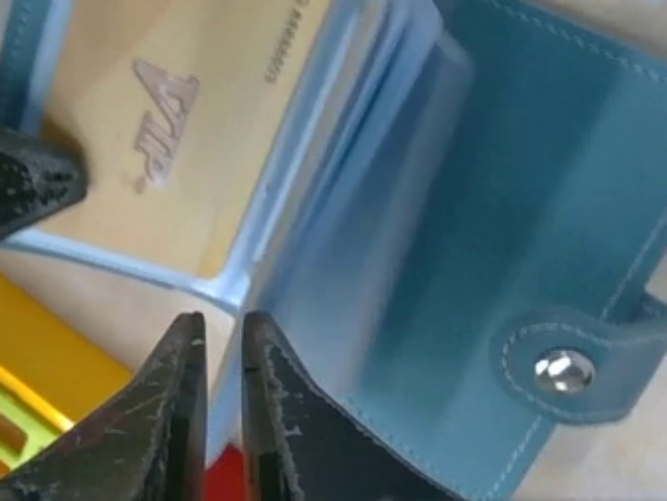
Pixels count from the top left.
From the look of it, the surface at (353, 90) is 19 centimetres from the camera.
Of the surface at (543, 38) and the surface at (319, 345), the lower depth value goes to the surface at (543, 38).
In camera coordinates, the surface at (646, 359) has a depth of 19 centimetres.
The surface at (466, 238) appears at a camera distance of 19 centimetres.
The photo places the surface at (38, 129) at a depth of 20 centimetres.
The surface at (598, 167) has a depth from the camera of 18 centimetres.
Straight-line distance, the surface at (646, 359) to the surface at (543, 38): 7 centimetres.
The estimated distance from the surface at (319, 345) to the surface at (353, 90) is 6 centimetres.
